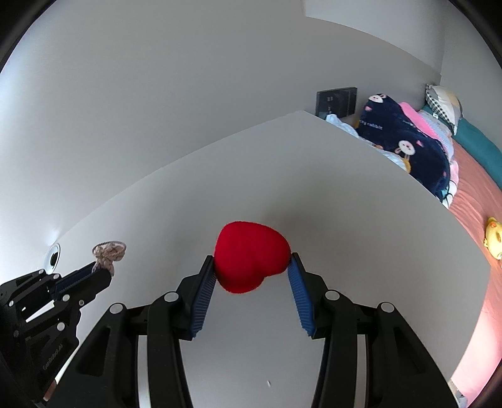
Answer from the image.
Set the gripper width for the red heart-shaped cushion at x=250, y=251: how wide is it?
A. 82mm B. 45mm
B

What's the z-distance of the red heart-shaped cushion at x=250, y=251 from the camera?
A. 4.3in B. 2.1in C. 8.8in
A

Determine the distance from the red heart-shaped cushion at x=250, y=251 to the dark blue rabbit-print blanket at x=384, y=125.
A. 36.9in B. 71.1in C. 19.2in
C

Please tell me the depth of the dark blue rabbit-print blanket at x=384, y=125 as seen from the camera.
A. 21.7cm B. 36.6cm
B

